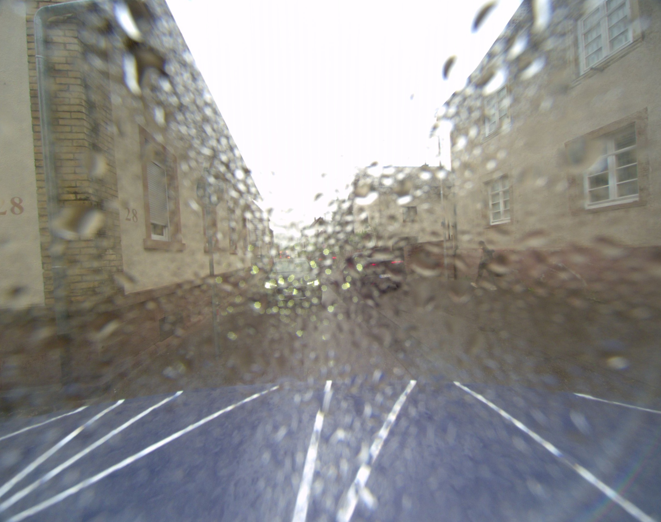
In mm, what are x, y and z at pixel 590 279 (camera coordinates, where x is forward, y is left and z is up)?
(5433, -5648, -386)

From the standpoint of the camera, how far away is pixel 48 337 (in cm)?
273

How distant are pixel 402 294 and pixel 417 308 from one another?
175cm

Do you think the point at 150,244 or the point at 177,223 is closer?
the point at 150,244

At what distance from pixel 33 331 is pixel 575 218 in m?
9.53

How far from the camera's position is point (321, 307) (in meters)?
7.80

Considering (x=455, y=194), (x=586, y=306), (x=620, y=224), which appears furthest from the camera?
(x=455, y=194)

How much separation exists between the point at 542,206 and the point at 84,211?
9171 mm

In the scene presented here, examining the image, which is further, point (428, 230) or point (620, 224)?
point (428, 230)

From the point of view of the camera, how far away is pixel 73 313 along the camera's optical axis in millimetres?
2833

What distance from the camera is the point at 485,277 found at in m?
7.69

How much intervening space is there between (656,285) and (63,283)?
898 cm

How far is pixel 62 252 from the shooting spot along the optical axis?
111 inches

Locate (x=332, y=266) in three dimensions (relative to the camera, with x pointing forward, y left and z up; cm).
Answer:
(2155, -18, -46)

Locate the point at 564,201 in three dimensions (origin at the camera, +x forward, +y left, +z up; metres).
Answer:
(5.93, -5.59, 1.41)

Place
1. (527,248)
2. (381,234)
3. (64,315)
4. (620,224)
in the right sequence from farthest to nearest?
(381,234), (527,248), (620,224), (64,315)

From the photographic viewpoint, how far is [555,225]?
6.16 m

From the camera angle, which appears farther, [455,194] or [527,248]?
[455,194]

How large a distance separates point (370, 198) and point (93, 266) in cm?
2140

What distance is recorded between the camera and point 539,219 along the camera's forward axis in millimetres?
6540

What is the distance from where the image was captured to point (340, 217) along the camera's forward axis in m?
28.2

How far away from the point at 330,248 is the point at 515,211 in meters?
39.6

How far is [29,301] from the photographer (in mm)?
2828
